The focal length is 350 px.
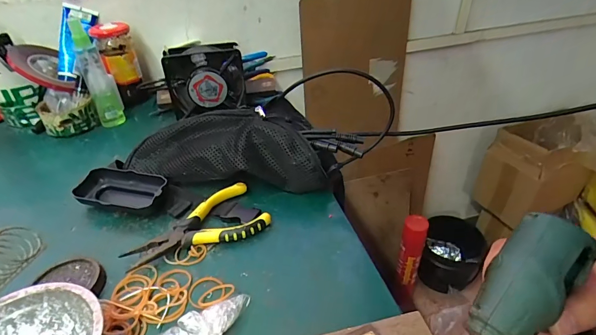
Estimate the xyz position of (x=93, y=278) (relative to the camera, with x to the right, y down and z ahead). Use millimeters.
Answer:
(-200, 109, 342)

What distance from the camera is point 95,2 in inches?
23.07

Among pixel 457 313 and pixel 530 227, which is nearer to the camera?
pixel 530 227

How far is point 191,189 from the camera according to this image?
445 mm

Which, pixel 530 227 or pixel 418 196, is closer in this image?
pixel 530 227

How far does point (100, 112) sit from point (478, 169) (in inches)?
42.87

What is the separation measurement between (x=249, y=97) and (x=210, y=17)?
17.3cm

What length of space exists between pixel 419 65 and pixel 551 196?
0.565 metres

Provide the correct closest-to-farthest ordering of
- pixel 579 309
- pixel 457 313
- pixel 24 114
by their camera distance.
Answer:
pixel 579 309
pixel 24 114
pixel 457 313

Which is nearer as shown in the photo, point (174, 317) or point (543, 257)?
point (543, 257)

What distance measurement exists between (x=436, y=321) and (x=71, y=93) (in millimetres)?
1049

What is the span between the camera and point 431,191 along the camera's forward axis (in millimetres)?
1153

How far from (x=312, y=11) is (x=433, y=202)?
77.6 centimetres

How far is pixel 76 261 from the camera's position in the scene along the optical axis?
1.160 feet

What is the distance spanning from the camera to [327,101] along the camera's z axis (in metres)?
0.802

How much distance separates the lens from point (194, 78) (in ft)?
1.742

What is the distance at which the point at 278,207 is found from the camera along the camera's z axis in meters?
0.424

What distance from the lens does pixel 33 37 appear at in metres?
0.586

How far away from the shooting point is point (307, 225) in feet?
1.302

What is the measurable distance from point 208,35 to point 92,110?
0.251 metres

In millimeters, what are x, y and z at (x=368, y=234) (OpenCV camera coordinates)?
(217, 206, 1069)

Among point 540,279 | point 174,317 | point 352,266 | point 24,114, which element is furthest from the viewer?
point 24,114

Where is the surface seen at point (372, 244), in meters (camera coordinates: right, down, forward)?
(0.230, 0.240, 1.084)
